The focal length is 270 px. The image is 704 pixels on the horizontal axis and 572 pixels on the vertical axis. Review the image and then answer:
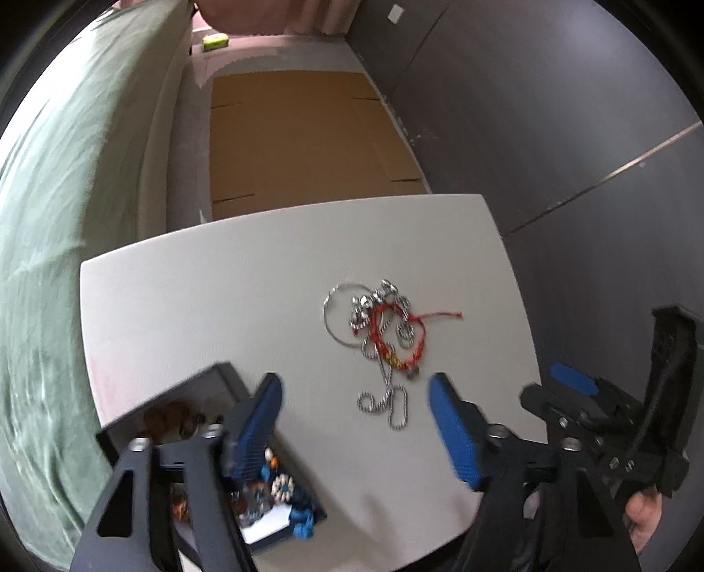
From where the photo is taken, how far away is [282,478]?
121 millimetres

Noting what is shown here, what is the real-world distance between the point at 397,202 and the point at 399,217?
0.02 meters

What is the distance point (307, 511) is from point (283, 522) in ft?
0.09

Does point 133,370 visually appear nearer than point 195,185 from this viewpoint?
Yes

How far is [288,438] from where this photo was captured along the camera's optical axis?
17.9cm

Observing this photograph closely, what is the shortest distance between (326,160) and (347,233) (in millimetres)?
646

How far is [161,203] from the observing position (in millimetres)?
441

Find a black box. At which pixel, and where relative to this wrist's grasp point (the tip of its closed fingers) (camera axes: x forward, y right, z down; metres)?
(220, 374), offset (-0.006, -0.069, 0.001)

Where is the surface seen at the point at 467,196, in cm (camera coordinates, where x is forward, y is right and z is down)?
(27.8, 13.2, -12.7)

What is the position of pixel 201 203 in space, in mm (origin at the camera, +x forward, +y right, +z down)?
(606, -409, -273)

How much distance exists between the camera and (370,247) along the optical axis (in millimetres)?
229

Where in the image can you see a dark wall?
(549, 110)

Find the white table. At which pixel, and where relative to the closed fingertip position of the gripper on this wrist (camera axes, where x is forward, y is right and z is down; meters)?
(198, 299), offset (0.048, -0.116, -0.039)

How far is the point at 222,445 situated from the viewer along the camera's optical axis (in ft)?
0.23

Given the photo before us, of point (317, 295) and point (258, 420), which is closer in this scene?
point (258, 420)

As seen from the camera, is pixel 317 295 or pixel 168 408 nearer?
pixel 168 408

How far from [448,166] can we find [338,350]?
0.77m

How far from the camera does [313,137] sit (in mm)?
747

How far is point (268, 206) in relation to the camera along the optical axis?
0.66 meters

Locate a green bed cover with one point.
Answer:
(66, 220)

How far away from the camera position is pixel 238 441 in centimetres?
7.0
